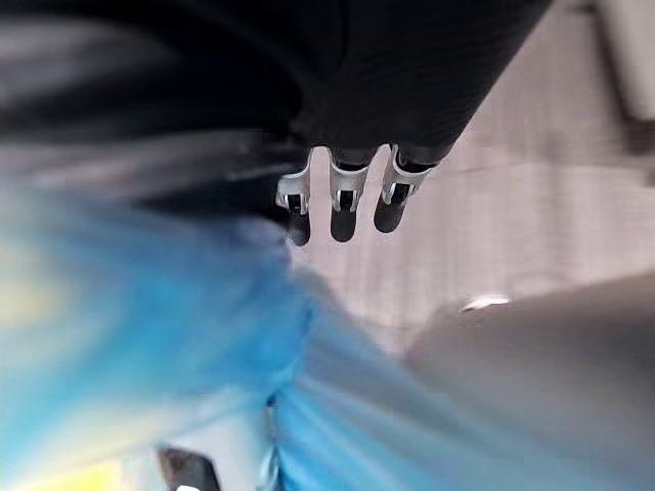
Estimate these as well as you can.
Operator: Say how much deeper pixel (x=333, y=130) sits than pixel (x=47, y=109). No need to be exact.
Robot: 36 mm
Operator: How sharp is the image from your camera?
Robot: Much of it is blurred, though the gripper fingers are fairly clear.
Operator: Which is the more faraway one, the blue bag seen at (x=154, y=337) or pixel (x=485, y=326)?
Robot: pixel (x=485, y=326)
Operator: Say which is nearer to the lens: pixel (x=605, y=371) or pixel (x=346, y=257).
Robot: pixel (x=605, y=371)
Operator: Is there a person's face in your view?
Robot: No, there isn't.
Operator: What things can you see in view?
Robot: Black-tipped gripper fingers, shiny blue plastic-like material, a pale floor-like surface, a blurry grey-brown shape
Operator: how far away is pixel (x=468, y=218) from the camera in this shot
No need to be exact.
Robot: 589 mm
